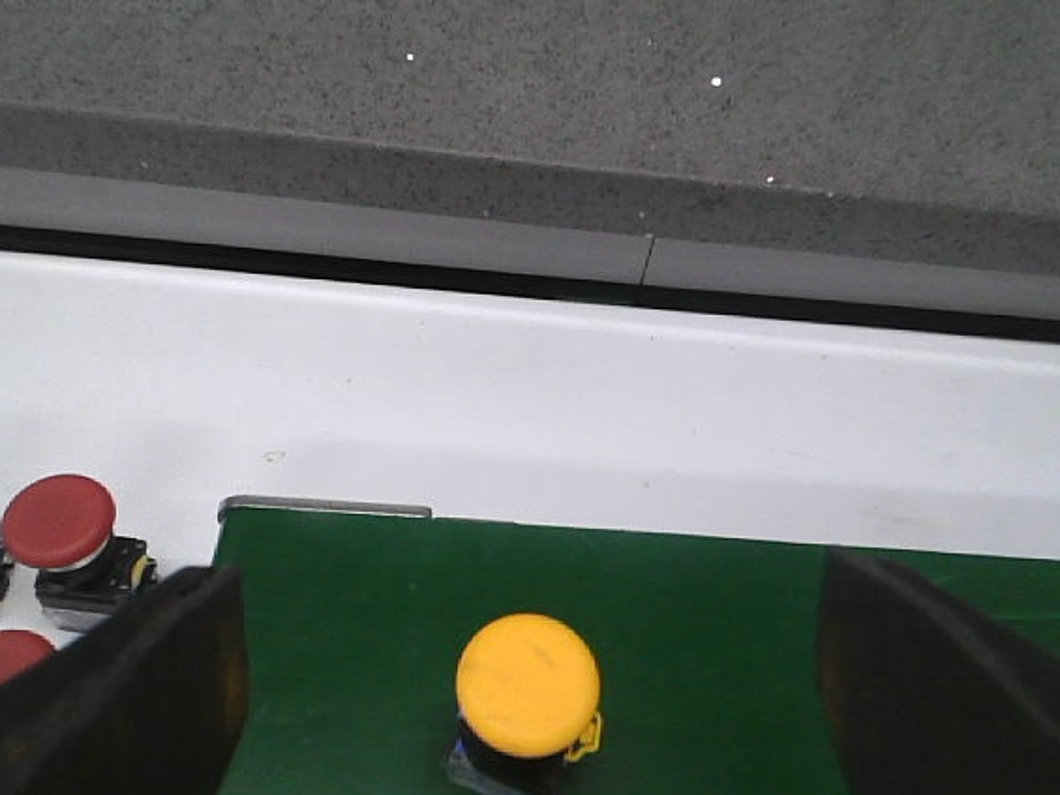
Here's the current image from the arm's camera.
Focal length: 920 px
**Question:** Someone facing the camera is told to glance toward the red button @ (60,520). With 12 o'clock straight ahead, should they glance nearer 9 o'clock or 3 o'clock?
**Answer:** 3 o'clock

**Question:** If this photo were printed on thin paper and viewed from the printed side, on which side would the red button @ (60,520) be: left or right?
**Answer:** left

